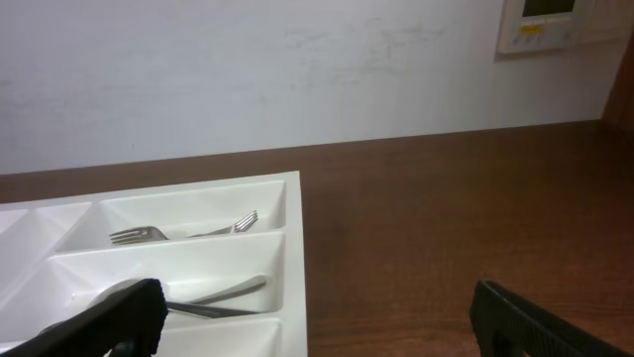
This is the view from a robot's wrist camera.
Operator: How far away does point x=210, y=268 sit from the point where this was shot?
Robot: About 33.1 centimetres.
Operator: Does the gap between the lens and point x=223, y=129 exceed 100 centimetres? True or false?
Robot: False.
Operator: I'd like the distance from the camera to point x=280, y=117.
Robot: About 59.7 centimetres.
Operator: how far away is point x=52, y=325 from point x=210, y=268
Robot: About 15.1 centimetres.
